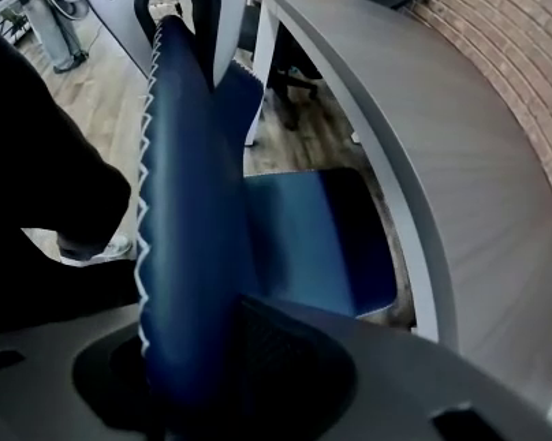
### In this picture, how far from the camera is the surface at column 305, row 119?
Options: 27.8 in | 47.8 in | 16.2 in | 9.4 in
47.8 in

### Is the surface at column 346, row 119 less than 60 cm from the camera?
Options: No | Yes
No

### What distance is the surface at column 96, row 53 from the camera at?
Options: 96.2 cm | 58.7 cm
96.2 cm

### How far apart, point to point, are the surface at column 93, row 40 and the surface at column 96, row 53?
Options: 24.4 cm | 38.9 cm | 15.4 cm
38.9 cm

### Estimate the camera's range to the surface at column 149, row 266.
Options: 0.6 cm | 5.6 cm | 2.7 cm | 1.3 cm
5.6 cm

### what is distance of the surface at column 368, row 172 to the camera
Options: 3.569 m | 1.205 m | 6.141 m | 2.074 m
1.205 m

